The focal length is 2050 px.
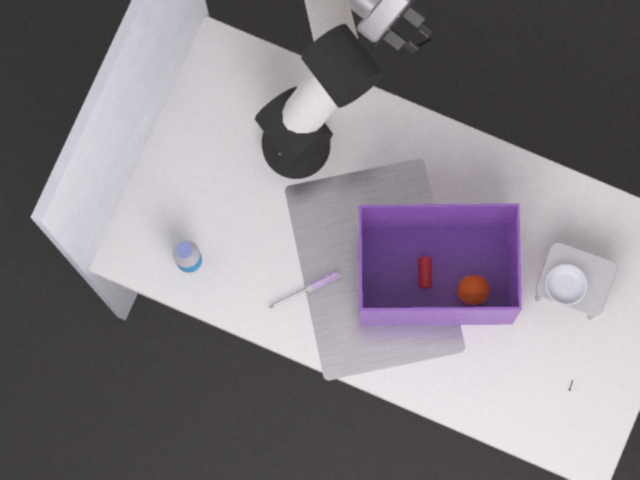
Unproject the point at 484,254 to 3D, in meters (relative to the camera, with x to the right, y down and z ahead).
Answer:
(0.323, 0.029, 4.040)

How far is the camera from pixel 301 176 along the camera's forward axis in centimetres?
404.9

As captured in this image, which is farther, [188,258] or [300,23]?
[300,23]

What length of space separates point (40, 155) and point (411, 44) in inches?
45.92

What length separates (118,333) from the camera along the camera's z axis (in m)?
4.734

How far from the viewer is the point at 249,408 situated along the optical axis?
15.420 feet

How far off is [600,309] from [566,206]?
0.244m

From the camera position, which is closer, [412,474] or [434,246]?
[434,246]

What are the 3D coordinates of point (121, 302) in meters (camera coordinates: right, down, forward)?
(-0.443, 0.139, 4.583)

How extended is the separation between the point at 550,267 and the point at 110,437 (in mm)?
1255

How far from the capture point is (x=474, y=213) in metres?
3.908

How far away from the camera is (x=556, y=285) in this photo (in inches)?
154.72

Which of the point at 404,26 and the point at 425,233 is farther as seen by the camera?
the point at 404,26

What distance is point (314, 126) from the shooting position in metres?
3.843

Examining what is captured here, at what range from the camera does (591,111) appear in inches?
189.10

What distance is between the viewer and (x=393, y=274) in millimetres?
4036

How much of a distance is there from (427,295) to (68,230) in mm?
749
